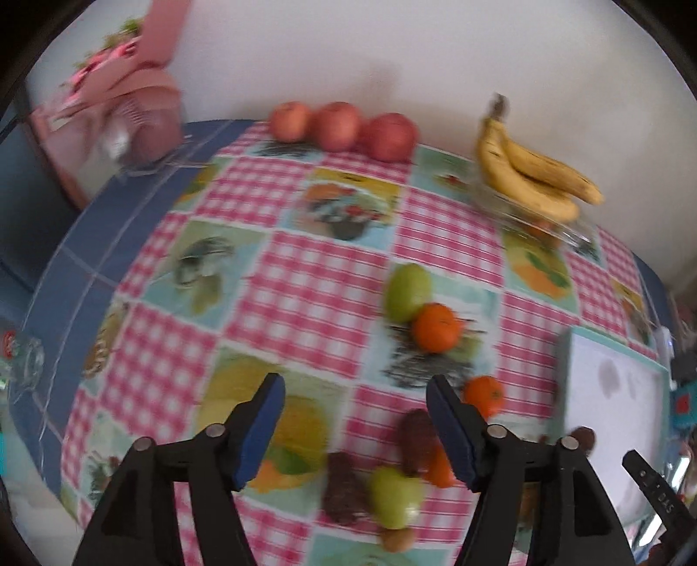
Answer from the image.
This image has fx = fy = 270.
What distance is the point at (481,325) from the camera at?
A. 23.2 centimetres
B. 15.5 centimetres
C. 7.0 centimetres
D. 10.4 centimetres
A

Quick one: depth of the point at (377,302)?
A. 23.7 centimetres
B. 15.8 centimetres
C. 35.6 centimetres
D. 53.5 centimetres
A

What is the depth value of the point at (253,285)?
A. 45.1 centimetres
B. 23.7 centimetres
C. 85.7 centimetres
B

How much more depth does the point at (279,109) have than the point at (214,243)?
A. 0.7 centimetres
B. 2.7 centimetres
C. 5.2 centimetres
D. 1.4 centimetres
C

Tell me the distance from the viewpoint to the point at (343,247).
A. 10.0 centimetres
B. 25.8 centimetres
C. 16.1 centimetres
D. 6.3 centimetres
B

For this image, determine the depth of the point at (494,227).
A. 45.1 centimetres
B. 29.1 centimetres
B

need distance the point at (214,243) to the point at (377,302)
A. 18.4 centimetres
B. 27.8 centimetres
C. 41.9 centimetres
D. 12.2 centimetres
A

